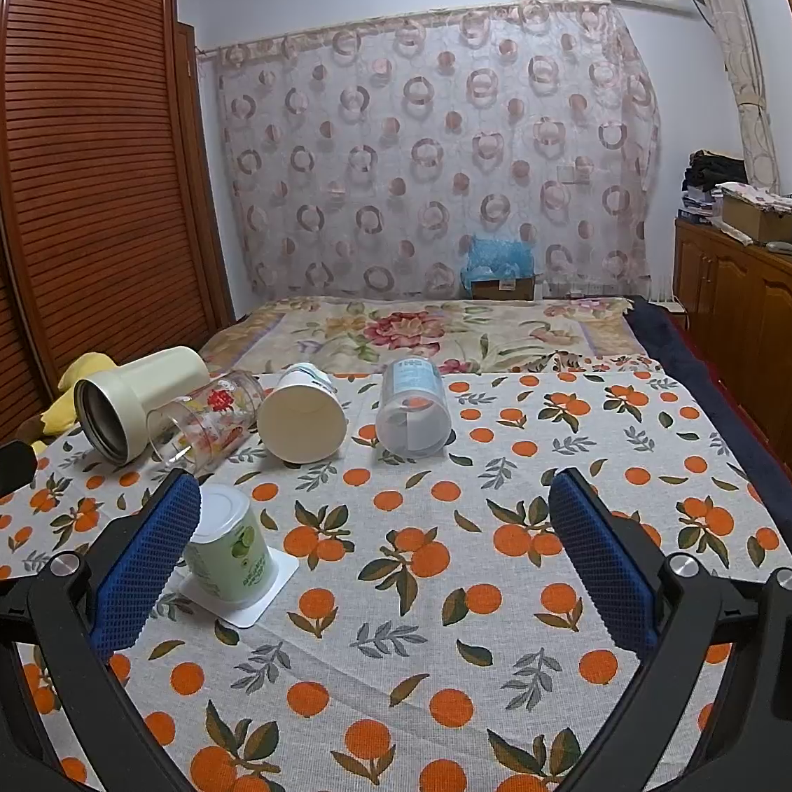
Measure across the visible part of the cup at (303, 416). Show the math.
True span ≈ 6.9 cm
Endpoints: (270, 394), (341, 442)
Apparent span = √((341 − 270)² + (442 − 394)²) = 86 px
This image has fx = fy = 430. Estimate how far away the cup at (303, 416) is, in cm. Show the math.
Distance = focal length × true span / apparent span = 430 × 6.9 / 86 = 34.5 cm
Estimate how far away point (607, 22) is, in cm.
142.2
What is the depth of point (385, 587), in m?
0.226
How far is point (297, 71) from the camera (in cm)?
190.4
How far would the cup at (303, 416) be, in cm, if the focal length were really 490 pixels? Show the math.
Distance = focal length × true span / apparent span = 490 × 6.9 / 86 = 39.3 cm
